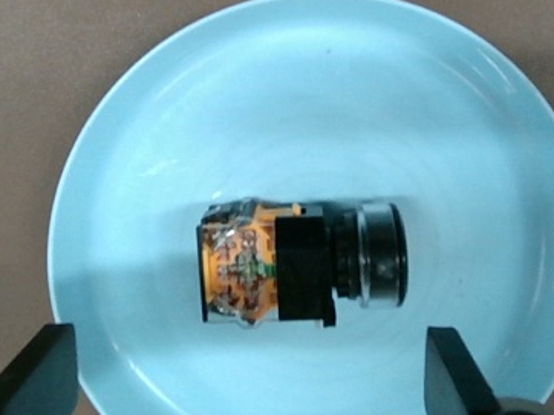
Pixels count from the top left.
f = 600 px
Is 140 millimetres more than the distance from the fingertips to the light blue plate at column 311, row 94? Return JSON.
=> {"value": true}
